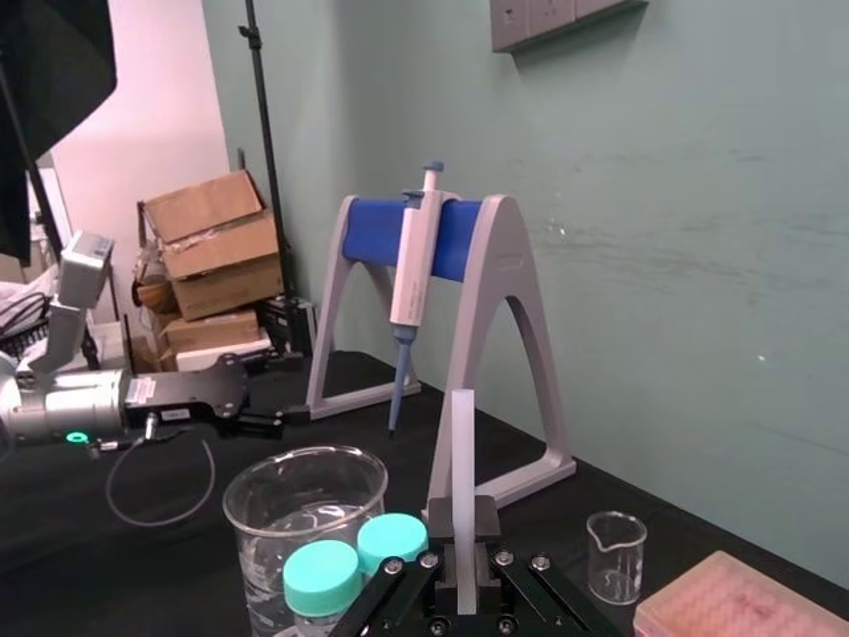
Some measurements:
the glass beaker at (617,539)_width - 3.4 cm
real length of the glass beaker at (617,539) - 6.1 cm
